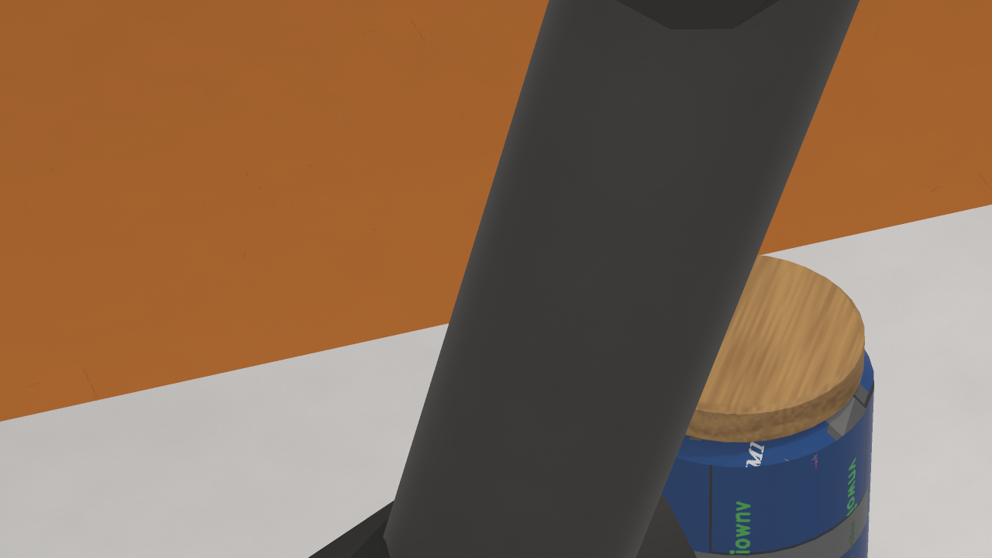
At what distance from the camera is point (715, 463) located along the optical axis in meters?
1.171

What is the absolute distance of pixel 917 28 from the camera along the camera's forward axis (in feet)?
8.726

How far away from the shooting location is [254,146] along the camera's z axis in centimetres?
257.4

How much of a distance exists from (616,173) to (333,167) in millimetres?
1702

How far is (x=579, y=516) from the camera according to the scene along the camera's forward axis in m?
0.955

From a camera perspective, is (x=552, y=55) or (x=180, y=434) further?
(x=180, y=434)

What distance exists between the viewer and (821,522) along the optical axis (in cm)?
119.5

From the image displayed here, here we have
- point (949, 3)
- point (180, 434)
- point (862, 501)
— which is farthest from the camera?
point (949, 3)

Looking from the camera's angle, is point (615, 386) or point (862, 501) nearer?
point (615, 386)

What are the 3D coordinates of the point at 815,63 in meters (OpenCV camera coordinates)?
(0.069, -0.047, 0.838)

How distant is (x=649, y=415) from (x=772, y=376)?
24.9 cm

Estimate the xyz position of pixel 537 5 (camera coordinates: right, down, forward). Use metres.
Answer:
(0.029, -0.190, 2.695)

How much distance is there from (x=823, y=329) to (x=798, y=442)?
0.126ft

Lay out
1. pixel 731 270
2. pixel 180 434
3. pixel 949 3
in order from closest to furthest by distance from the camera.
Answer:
1. pixel 731 270
2. pixel 180 434
3. pixel 949 3

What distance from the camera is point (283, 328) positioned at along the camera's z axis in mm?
2421

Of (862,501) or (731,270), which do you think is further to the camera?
(862,501)

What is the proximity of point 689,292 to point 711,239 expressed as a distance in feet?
0.065

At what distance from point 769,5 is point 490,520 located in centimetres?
22.1

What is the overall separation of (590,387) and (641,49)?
0.114 metres

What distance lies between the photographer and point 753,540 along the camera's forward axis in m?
1.189

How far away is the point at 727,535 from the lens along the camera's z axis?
3.897 ft

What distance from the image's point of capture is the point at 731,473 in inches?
46.15

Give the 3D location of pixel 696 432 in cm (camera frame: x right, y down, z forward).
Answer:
(6.1, 4.7, 117.0)
